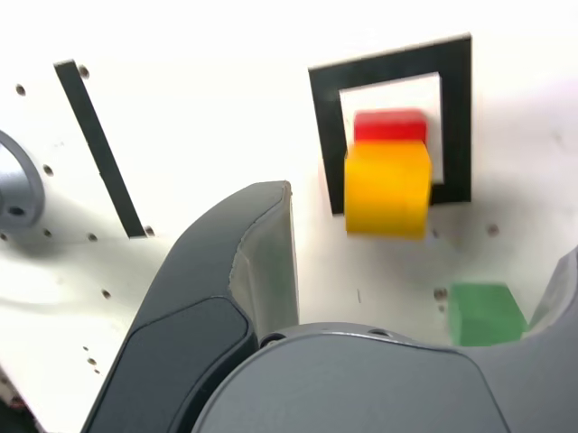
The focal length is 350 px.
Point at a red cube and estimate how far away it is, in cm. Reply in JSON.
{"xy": [388, 126], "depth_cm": 19.4}
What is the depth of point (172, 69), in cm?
24.7
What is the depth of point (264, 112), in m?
0.25
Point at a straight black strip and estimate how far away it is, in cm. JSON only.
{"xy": [97, 149], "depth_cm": 28.8}
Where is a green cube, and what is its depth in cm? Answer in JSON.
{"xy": [485, 312], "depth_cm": 23.9}
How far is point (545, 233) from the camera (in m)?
0.24
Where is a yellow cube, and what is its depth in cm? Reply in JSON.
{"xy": [387, 188], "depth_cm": 17.1}
